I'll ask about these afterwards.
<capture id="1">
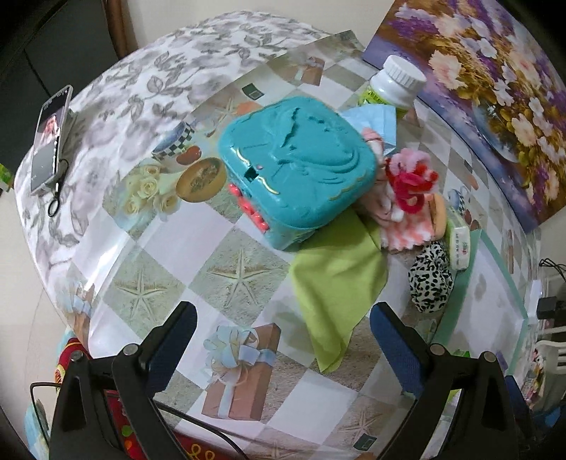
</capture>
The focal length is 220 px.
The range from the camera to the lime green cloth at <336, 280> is 182 mm.
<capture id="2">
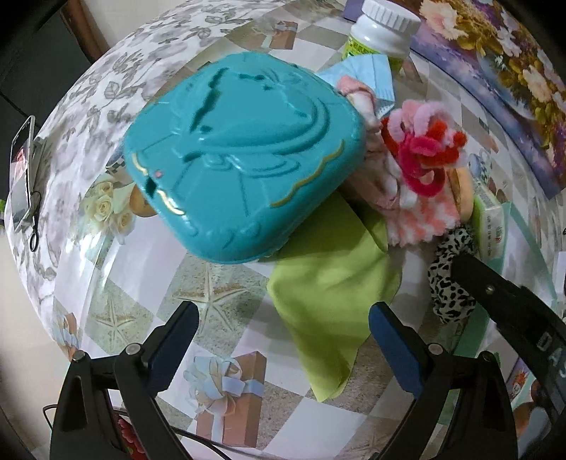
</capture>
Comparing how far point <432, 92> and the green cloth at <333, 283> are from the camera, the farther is point <432, 92>.
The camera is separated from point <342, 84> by 76 mm.
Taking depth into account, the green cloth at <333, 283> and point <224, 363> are 94 mm apart.
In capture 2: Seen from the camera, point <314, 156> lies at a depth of 63 mm.
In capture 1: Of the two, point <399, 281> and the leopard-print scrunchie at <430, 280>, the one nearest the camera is the leopard-print scrunchie at <430, 280>.
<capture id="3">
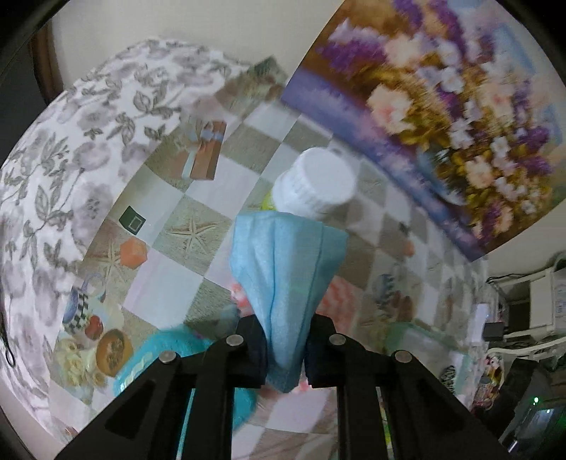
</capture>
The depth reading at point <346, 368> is 60 mm.
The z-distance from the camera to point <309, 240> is 96 mm.
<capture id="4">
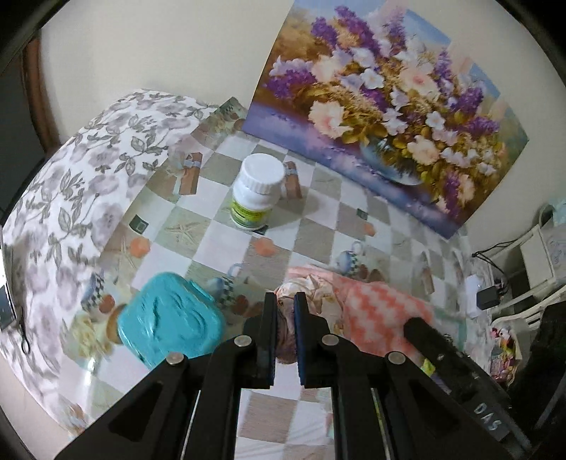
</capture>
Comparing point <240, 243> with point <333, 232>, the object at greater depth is point <333, 232>.
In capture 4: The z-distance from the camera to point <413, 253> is 401 mm.
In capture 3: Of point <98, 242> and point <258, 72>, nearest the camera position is point <98, 242>.
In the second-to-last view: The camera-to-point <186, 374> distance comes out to 61 mm.
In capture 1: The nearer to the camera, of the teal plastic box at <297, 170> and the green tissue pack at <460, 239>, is the teal plastic box.
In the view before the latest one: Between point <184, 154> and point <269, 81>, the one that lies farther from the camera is point <269, 81>.
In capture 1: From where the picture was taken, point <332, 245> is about 173 mm away.
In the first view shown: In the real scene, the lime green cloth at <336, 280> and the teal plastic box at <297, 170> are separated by 109 mm, point to point.
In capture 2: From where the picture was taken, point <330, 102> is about 66 mm away.
